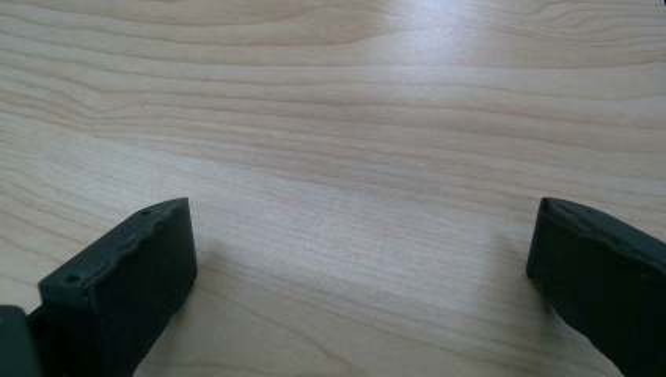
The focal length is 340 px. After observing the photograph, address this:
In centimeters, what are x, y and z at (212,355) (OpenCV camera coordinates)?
(-3.0, 4.3, 8.7)

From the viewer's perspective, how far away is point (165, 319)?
0.073 metres

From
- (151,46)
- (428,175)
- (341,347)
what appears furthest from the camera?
(151,46)

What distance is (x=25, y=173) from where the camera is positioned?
11.1 centimetres

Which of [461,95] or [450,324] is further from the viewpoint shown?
[461,95]

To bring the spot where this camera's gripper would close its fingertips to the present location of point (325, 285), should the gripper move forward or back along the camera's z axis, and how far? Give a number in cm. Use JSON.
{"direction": "back", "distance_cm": 1.8}

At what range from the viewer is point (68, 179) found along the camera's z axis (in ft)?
0.361

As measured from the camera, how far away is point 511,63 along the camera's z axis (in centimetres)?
13.1

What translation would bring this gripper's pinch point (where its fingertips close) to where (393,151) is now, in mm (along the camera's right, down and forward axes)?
(11, -19, 1)

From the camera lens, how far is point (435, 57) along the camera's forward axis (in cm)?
13.2

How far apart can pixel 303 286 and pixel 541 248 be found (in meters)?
0.060

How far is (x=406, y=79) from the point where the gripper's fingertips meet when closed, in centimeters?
5.3

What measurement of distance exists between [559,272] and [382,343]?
0.045 meters

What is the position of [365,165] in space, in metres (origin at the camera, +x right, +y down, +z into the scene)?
(0.011, -0.007, 0.111)

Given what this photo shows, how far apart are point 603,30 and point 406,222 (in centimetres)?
12.1

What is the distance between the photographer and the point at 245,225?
0.102m

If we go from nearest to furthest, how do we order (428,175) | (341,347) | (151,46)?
(341,347) → (428,175) → (151,46)

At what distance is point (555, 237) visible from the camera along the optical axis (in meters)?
0.074

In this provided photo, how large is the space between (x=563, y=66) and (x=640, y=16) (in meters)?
0.048

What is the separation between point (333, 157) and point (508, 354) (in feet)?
0.240

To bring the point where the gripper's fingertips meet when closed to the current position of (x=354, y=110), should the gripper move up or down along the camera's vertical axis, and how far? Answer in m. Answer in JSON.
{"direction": "up", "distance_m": 0.034}

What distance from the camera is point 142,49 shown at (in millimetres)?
136

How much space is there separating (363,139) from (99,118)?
9.4 centimetres

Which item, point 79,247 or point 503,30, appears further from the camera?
point 503,30

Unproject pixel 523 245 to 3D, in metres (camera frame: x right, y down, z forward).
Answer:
(0.056, 0.017, 0.099)

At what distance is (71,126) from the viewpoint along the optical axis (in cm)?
11.9
